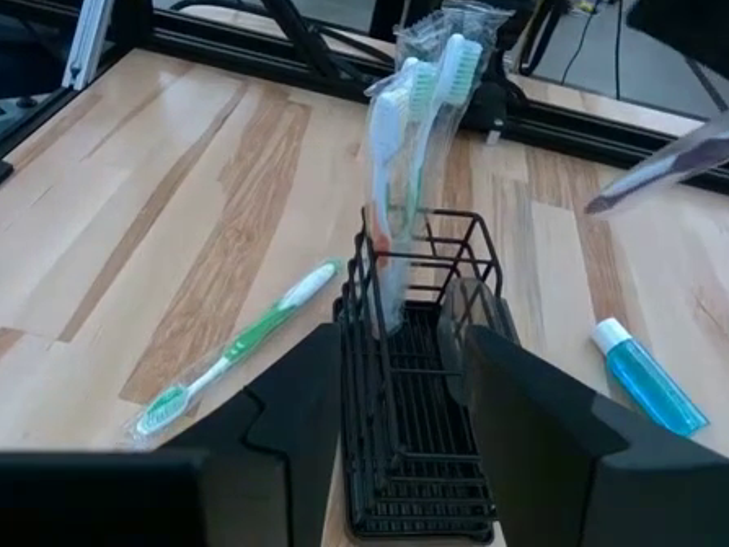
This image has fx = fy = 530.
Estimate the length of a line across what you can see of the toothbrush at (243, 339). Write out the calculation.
Real size ≈ 17.7 cm
Endpoints: (137, 433), (335, 260)
Apparent size = sqrt((335 - 137)^2 + (433 - 260)^2) = 263 px
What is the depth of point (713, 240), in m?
0.523
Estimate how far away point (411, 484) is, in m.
0.286
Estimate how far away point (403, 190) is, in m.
0.273
